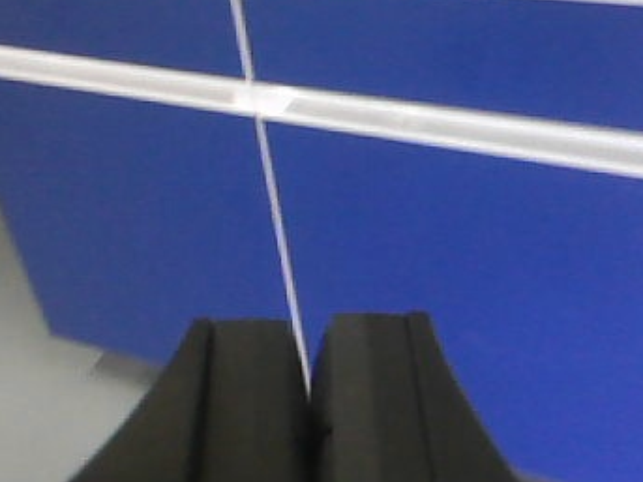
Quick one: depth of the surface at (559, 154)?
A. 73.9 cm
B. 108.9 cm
A. 73.9 cm

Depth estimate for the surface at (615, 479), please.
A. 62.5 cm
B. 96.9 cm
B. 96.9 cm

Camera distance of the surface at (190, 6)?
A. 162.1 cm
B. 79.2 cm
B. 79.2 cm

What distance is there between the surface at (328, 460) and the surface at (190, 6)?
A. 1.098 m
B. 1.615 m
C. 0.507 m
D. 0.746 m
D. 0.746 m

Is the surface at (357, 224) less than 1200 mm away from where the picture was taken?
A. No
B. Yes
B. Yes

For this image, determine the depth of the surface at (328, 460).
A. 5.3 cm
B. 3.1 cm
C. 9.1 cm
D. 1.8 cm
C. 9.1 cm

